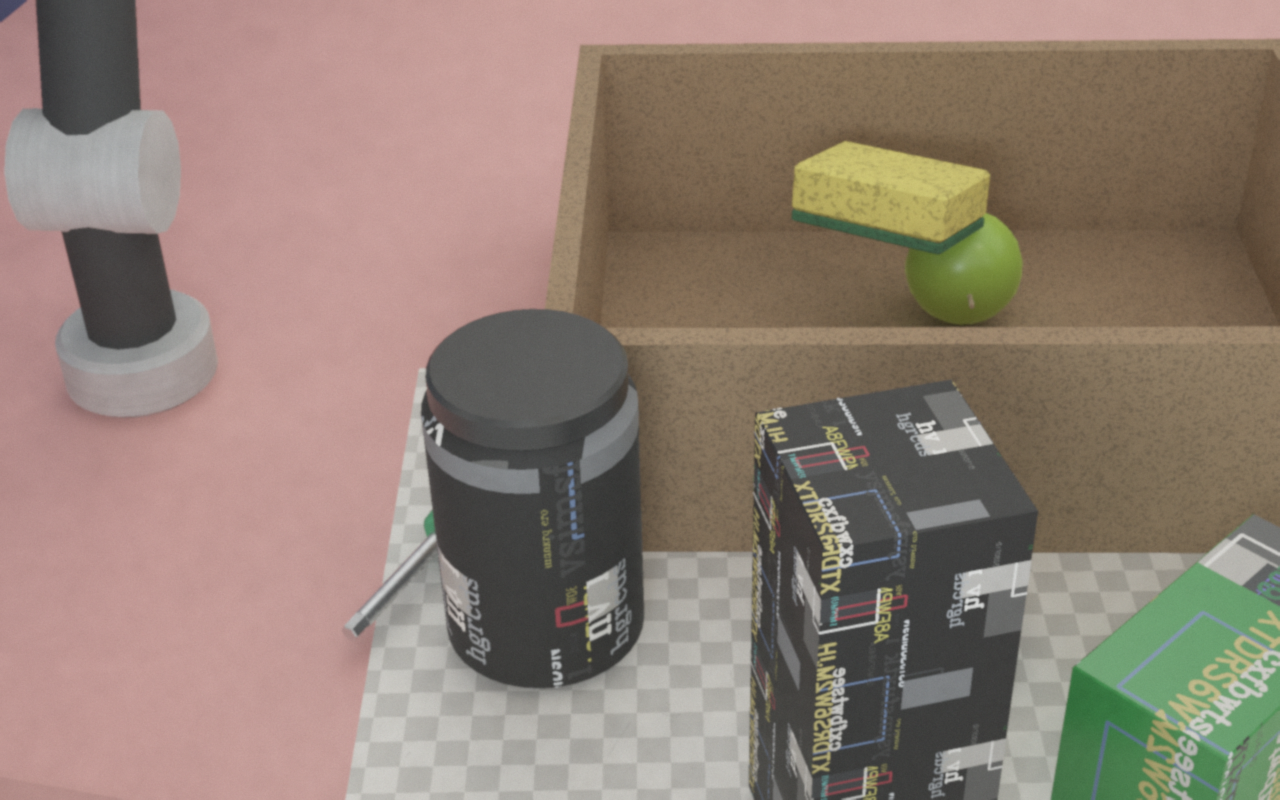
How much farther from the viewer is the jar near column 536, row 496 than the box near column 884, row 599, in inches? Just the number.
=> 5.1
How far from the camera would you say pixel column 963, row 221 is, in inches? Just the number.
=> 36.5
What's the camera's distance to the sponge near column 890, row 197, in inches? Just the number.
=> 36.1
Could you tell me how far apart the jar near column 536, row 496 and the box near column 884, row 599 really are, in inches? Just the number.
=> 7.0
